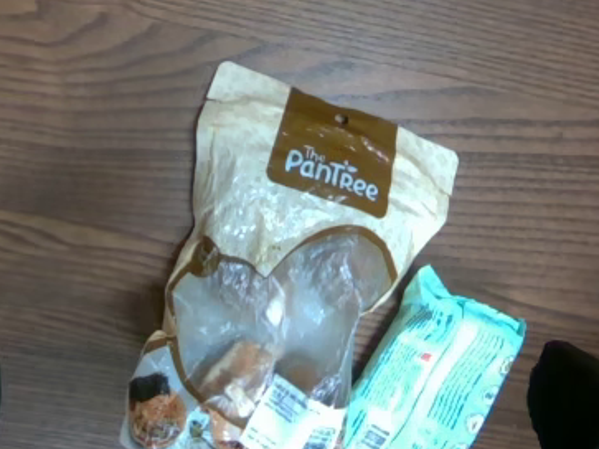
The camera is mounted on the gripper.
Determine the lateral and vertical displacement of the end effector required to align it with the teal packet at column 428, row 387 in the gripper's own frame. 102 millimeters to the right; 166 millimeters down
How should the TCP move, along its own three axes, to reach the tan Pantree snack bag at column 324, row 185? 41 millimeters to the right; 55 millimeters down; 185 millimeters forward
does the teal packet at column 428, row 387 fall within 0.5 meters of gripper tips Yes
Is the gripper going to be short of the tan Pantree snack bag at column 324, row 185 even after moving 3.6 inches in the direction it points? Yes
